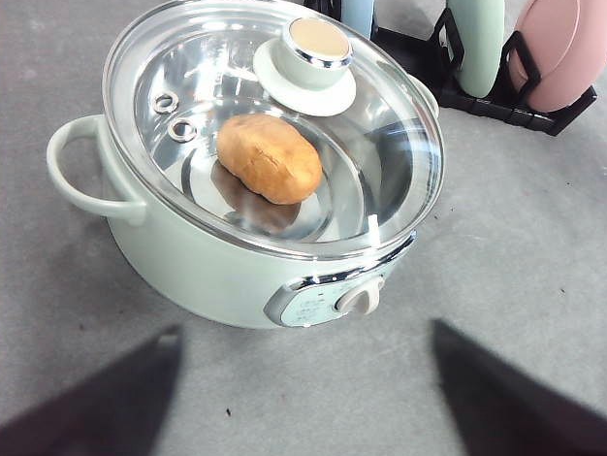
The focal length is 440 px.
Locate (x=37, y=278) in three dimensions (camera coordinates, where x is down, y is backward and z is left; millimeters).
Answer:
(39, -341, 201)

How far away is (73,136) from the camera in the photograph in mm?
275

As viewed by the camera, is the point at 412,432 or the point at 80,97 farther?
the point at 80,97

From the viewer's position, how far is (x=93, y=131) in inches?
11.05

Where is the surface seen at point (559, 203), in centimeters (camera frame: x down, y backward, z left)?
(-3.3, -58.4, -34.3)

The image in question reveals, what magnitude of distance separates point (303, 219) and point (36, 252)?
0.704ft

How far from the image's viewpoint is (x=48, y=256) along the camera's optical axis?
0.352 m

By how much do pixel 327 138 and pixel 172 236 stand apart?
22.2cm

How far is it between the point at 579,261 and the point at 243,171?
43.3cm

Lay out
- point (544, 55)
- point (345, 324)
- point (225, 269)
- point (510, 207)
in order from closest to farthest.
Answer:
point (225, 269)
point (345, 324)
point (510, 207)
point (544, 55)

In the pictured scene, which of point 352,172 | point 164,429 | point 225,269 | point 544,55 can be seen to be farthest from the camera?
point 544,55

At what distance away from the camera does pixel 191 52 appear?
34.9cm

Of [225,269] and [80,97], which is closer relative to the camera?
[225,269]

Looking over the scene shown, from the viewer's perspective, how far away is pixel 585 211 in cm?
59.3

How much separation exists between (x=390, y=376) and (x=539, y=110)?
47.3 cm

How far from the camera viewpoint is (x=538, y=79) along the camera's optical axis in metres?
0.597

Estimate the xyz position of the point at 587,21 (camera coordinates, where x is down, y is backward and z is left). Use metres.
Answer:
(-0.249, -0.523, -0.342)

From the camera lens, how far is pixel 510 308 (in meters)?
0.463

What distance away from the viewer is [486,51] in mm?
548

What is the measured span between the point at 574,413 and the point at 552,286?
0.482 m

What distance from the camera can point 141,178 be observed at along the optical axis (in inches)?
9.96

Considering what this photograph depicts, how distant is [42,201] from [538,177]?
0.589 metres

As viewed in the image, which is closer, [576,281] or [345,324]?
[345,324]
